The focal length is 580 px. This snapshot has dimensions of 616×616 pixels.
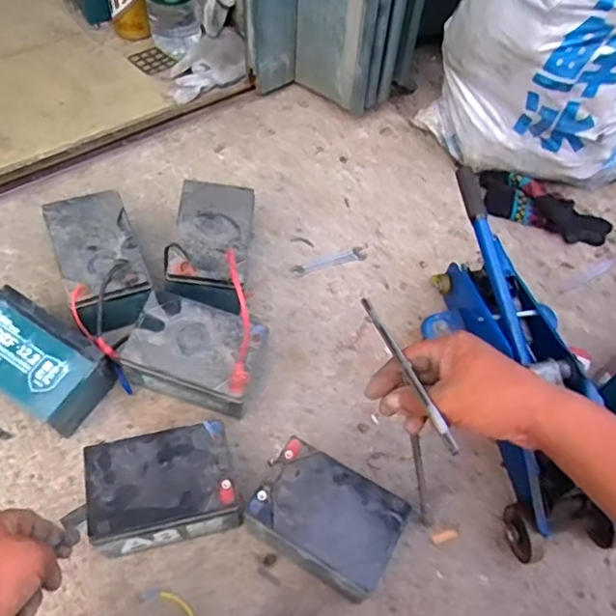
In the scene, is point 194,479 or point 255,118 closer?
point 194,479

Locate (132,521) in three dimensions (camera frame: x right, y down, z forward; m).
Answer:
(-0.176, 0.214, 0.584)

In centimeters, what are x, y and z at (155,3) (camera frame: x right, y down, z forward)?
(-27.0, -54.1, 103.5)

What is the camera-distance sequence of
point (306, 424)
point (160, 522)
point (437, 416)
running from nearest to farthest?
point (437, 416), point (160, 522), point (306, 424)

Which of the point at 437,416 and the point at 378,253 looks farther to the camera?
the point at 378,253

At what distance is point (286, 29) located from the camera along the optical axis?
37.19 inches

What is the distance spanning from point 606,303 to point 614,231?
0.146m

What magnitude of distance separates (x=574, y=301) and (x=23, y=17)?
1147 millimetres

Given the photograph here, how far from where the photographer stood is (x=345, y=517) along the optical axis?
1.925ft

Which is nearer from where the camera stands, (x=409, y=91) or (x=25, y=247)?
(x=25, y=247)

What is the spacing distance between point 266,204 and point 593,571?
0.655m

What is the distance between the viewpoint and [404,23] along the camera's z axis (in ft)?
3.018

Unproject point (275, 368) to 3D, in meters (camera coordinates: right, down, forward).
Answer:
(-0.044, 0.081, 0.783)

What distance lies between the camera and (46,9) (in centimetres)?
117.1

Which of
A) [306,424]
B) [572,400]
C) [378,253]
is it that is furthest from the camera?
[378,253]

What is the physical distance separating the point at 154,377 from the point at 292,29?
2.023 ft

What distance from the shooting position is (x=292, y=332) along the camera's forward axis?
0.817m

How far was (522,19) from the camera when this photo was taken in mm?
764

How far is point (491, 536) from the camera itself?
68.5 centimetres

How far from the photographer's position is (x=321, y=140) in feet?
3.229

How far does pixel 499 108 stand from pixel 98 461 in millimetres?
753

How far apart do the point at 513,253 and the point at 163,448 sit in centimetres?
62.8

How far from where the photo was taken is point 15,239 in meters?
0.825
